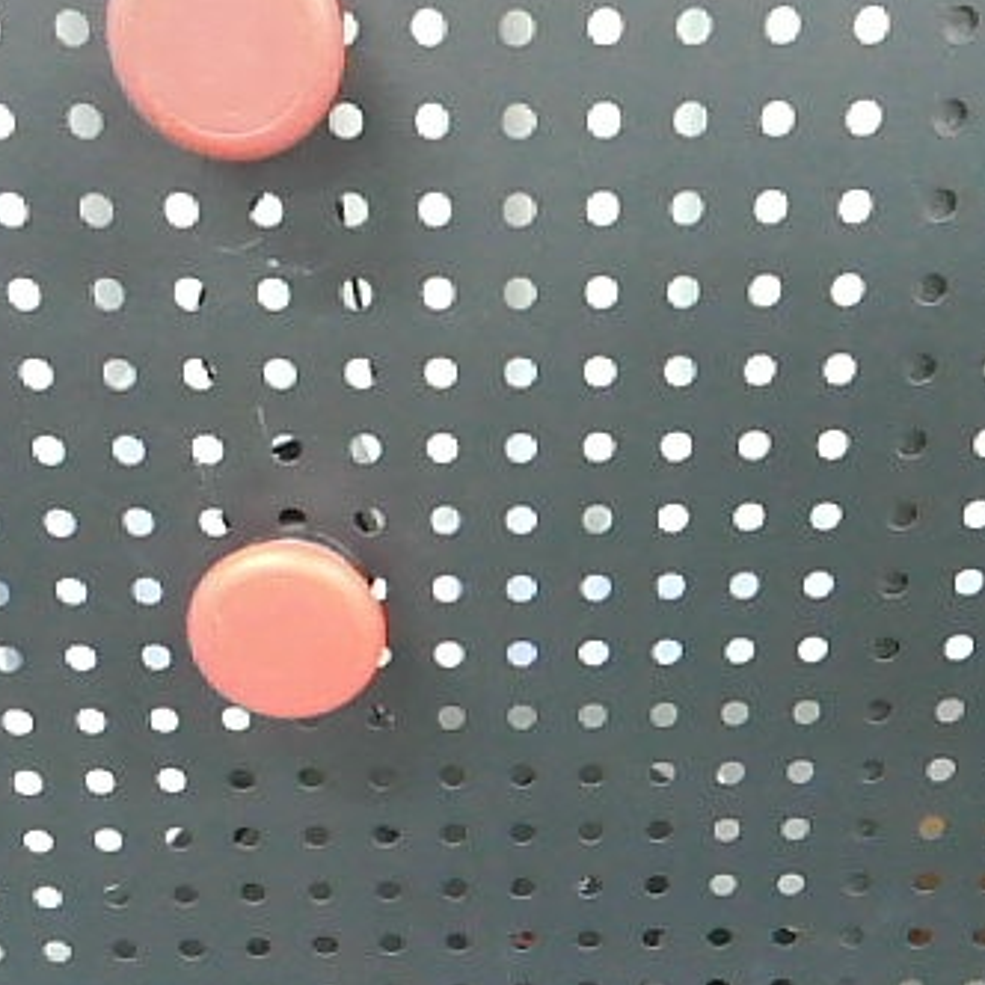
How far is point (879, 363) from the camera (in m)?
0.289
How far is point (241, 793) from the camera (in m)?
0.330
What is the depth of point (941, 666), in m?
0.319
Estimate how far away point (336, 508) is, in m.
0.300
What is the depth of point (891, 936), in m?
0.352
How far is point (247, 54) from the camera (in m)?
0.240
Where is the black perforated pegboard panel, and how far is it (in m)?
(817, 431), 0.294 m
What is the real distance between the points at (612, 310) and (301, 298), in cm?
6.0
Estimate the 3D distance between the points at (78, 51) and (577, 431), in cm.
11.5
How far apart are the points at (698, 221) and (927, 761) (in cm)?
13.2
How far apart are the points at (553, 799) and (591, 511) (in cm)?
7.1
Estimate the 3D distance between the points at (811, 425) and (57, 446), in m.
0.151
